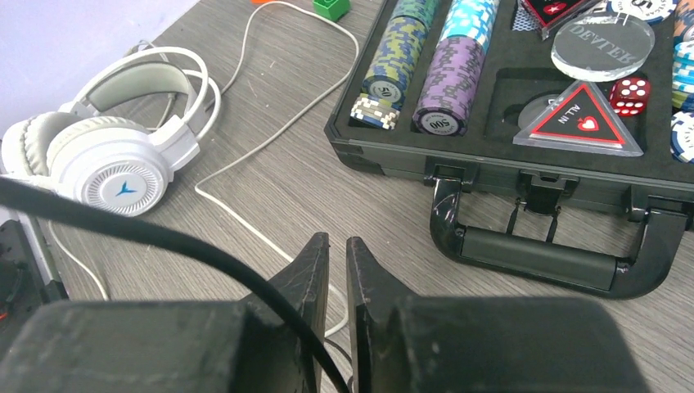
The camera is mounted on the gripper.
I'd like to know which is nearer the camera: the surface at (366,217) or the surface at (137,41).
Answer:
the surface at (366,217)
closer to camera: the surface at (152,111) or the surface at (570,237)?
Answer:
the surface at (570,237)
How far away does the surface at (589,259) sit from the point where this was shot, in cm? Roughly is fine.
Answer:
approximately 21 cm
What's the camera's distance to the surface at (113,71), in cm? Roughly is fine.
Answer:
approximately 43 cm
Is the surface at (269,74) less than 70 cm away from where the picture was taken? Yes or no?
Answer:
yes
